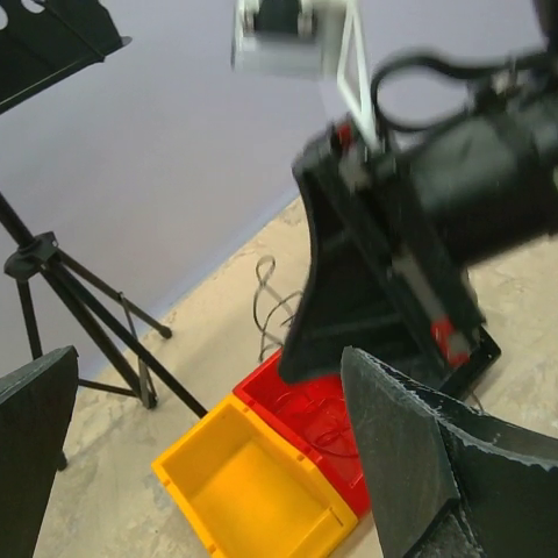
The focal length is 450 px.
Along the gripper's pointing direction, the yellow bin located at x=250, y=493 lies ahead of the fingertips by 8 centimeters.
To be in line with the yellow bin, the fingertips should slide 3 centimeters right.
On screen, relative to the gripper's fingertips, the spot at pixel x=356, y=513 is lower.
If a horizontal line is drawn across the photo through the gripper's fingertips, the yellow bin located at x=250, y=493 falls below it.
